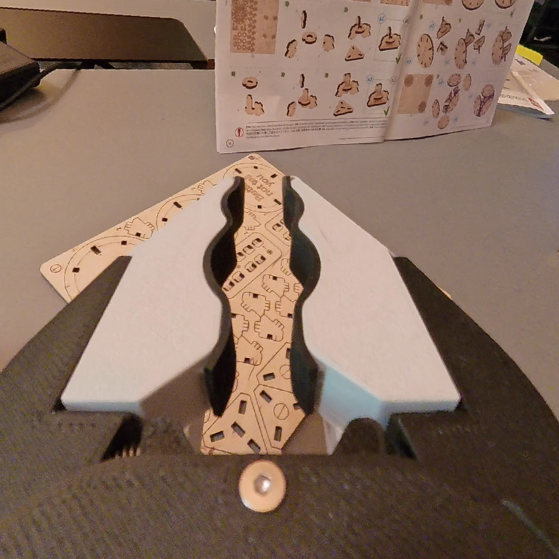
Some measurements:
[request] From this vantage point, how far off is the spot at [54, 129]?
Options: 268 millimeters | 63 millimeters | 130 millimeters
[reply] 268 millimeters
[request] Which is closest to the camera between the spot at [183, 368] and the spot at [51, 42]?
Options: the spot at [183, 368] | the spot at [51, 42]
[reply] the spot at [183, 368]
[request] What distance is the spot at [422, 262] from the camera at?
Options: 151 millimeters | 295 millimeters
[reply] 295 millimeters
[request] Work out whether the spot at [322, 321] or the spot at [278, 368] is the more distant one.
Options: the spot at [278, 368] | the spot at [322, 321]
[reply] the spot at [278, 368]
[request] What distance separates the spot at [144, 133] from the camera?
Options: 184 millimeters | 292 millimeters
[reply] 292 millimeters
